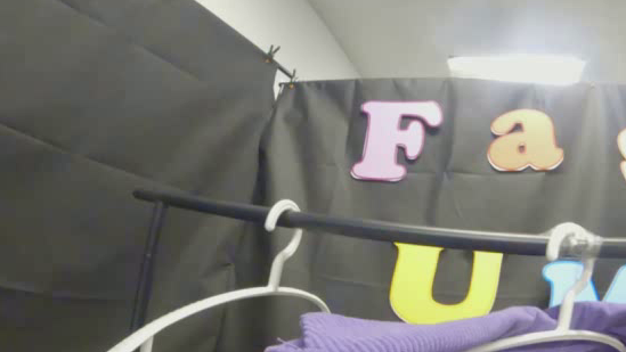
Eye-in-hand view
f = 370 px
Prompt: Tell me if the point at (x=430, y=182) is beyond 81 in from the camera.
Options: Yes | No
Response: No

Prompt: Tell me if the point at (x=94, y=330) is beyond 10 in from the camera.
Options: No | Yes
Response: Yes

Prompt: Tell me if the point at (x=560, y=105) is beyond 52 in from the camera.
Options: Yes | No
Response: No

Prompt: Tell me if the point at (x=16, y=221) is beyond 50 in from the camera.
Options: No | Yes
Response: No

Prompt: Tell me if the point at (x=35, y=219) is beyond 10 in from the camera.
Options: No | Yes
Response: Yes

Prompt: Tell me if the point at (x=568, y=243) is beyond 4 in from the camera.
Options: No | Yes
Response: Yes

